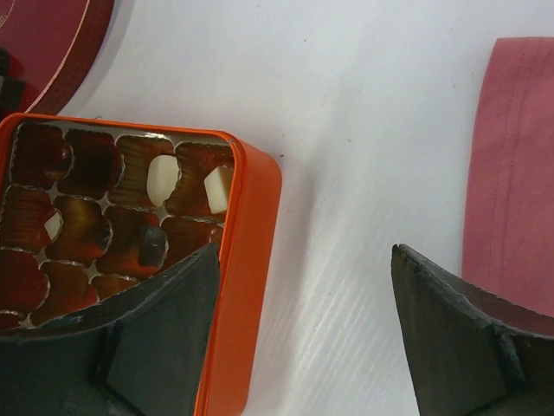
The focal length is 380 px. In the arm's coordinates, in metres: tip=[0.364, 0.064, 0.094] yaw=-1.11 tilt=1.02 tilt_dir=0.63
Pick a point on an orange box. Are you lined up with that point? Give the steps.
Orange box: at (257, 177)
Spot straight below the gripper: (342, 250)
Error right in the picture ≈ -0.039 m
Error up in the picture ≈ 0.040 m
Picture right, in the arm's axes = (cos(yaw), sin(yaw)) = (cos(-1.11), sin(-1.11)) = (0.445, -0.896)
Picture up, in the arm's axes = (-sin(yaw), cos(yaw)) = (0.896, 0.445)
Move = error right * picture right + error up * picture up = -0.039 * (0.445, -0.896) + 0.040 * (0.896, 0.445) = (0.018, 0.053) m
New position = tip + move = (0.364, 0.064) + (0.018, 0.053) = (0.382, 0.117) m
Distance to move = sqrt(0.018^2 + 0.053^2) = 0.056 m
Lined up (within 0.02 m)? 0.056 >= 0.02, so no
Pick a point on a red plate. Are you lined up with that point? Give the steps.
Red plate: at (48, 30)
Spot straight below the gripper: (342, 250)
Error right in the picture ≈ -0.245 m
Error up in the picture ≈ 0.183 m
Picture right, in the arm's axes = (cos(yaw), sin(yaw)) = (cos(-1.11), sin(-1.11)) = (0.445, -0.896)
Picture up, in the arm's axes = (-sin(yaw), cos(yaw)) = (0.896, 0.445)
Move = error right * picture right + error up * picture up = -0.245 * (0.445, -0.896) + 0.183 * (0.896, 0.445) = (0.055, 0.301) m
New position = tip + move = (0.364, 0.064) + (0.055, 0.301) = (0.419, 0.365) m
Distance to move = sqrt(0.055^2 + 0.301^2) = 0.306 m
Lined up (within 0.02 m)? 0.306 >= 0.02, so no
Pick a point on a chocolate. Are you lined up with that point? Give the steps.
Chocolate: at (3, 88)
Spot straight below the gripper: (342, 250)
Error right in the picture ≈ -0.275 m
Error up in the picture ≈ 0.131 m
Picture right, in the arm's axes = (cos(yaw), sin(yaw)) = (cos(-1.11), sin(-1.11)) = (0.445, -0.896)
Picture up, in the arm's axes = (-sin(yaw), cos(yaw)) = (0.896, 0.445)
Move = error right * picture right + error up * picture up = -0.275 * (0.445, -0.896) + 0.131 * (0.896, 0.445) = (-0.005, 0.305) m
New position = tip + move = (0.364, 0.064) + (-0.005, 0.305) = (0.359, 0.369) m
Distance to move = sqrt((-0.005)^2 + 0.305^2) = 0.305 m
Lined up (within 0.02 m)? 0.305 >= 0.02, so no
